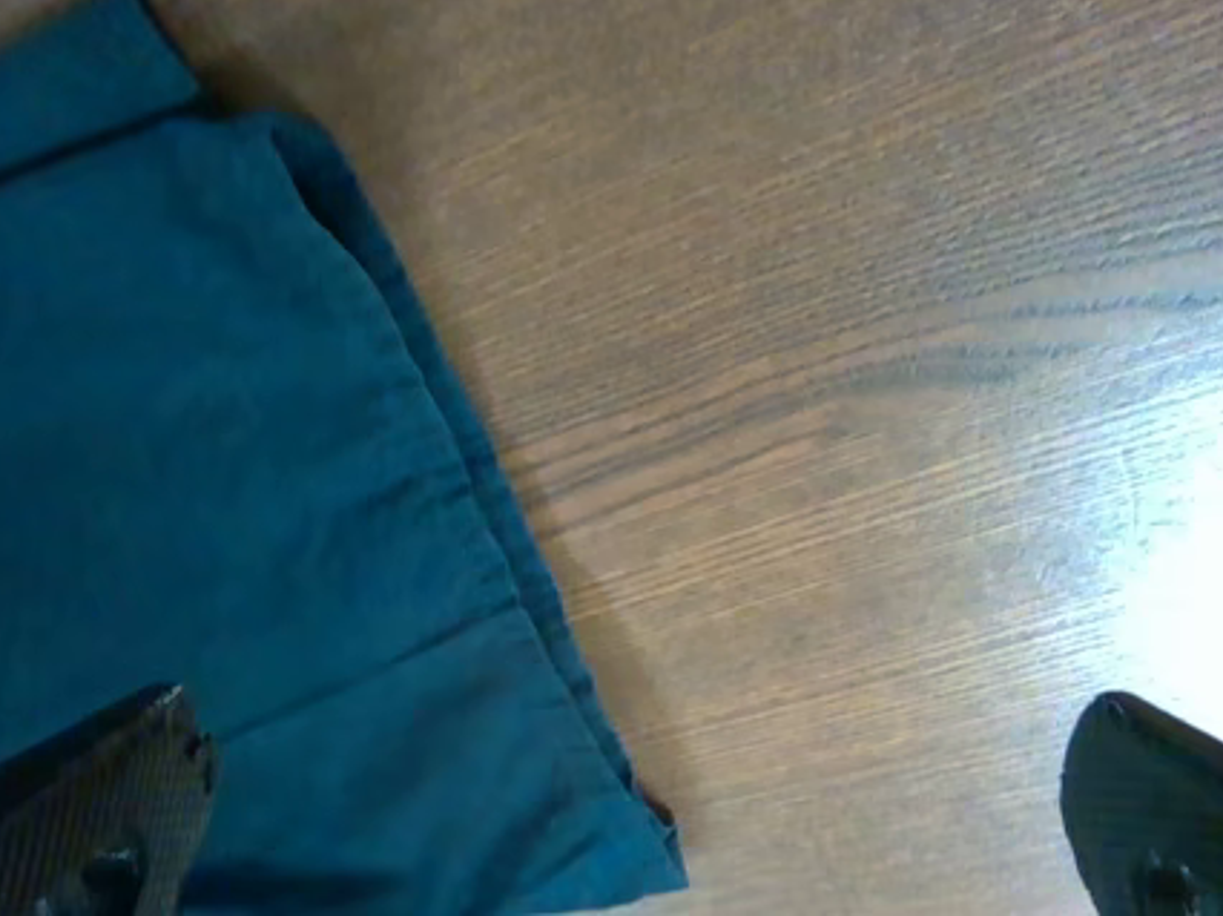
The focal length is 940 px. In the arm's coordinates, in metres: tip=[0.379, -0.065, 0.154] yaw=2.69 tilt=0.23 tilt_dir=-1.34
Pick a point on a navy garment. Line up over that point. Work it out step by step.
Navy garment: at (110, 460)
Going straight down, the gripper lands at: (726, 377)
Error right in the image ≈ -0.191 m
Error up in the image ≈ -0.036 m
Image right, in the arm's axes = (cos(yaw), sin(yaw)) = (cos(2.69), sin(2.69)) = (-0.900, 0.436)
Image up, in the arm's axes = (-sin(yaw), cos(yaw)) = (-0.436, -0.900)
Move = error right × image right + error up × image up = -0.191 × (-0.900, 0.436) + (-0.036) × (-0.436, -0.900) = (0.188, -0.051) m
New position = tip + move = (0.379, -0.065) + (0.188, -0.051) = (0.567, -0.116) m
Length of the move = √(0.188² + (-0.051)²) = 0.195 m
Already lined up (within 0.02 m)? 0.195 ≥ 0.02, so no
